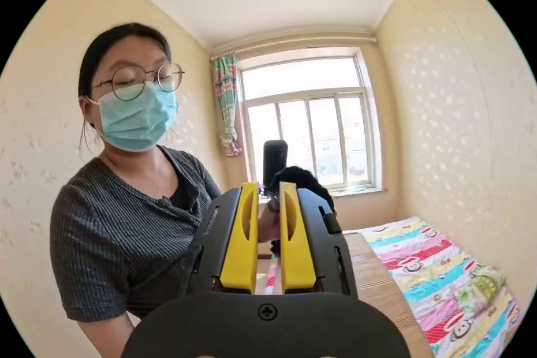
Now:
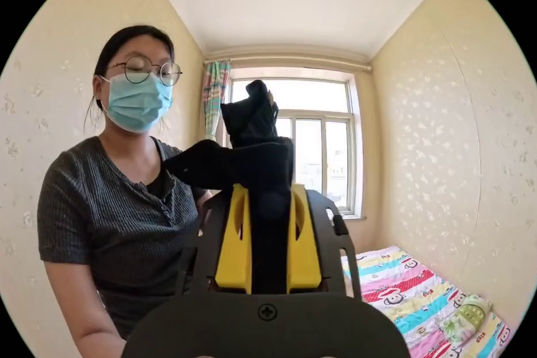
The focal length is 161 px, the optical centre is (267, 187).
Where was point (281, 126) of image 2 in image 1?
[296, 109]
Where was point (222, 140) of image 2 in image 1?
[241, 131]
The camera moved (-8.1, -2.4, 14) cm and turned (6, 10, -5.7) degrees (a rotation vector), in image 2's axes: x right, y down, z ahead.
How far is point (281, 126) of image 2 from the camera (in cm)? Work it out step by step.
Same point in image 1: (296, 109)
Lens distortion: too large to triangulate
Estimated depth ≈ 212.0 cm
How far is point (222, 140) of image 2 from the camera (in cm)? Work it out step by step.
Same point in image 1: (241, 131)
Lens distortion: small
Corrected for the turn = (241, 131) rotated by (-6, -10, 5.7) degrees = (217, 144)
Disparity in x = 217 - 222 = -5 px, too small to triangulate
Estimated depth ≈ 189.6 cm
